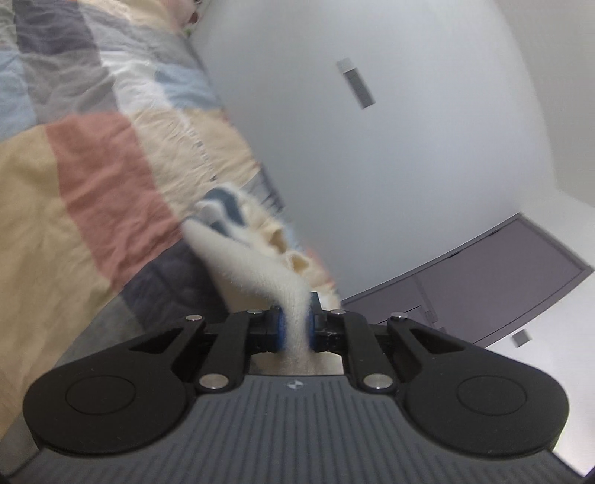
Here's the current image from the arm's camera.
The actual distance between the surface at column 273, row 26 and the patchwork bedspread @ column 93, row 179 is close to 5.5 feet.
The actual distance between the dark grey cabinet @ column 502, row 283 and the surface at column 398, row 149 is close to 3.7 feet.
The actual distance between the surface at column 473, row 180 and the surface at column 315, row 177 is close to 3.8 feet.
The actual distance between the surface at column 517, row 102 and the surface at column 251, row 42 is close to 6.3 feet.
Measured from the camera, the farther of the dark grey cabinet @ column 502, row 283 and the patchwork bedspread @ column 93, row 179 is the dark grey cabinet.
